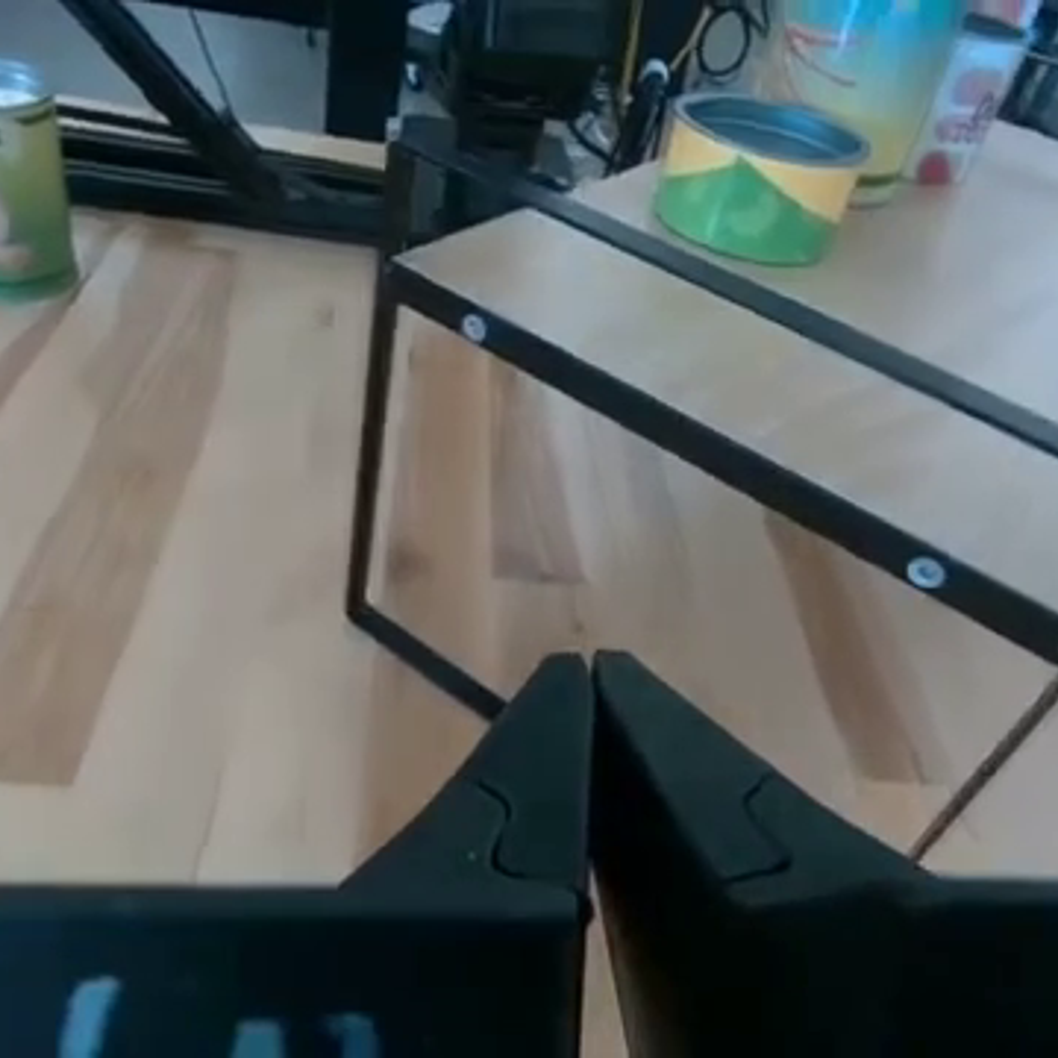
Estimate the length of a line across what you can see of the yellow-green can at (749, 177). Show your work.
Actual size ≈ 6.0 cm
Edges: (663, 158), (846, 199)
Size in the image = √((846 - 663)² + (199 - 158)²) = 188 px
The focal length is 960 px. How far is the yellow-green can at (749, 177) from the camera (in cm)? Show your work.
Depth = focal length × actual size / size in the image = 960 × 6.0 / 188 = 30.6 cm
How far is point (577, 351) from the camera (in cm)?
24.8
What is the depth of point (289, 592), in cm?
37.1
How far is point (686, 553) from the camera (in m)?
0.423
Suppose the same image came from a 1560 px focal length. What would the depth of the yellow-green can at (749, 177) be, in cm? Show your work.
Depth = focal length × actual size / size in the image = 1560 × 6.0 / 188 = 49.8 cm
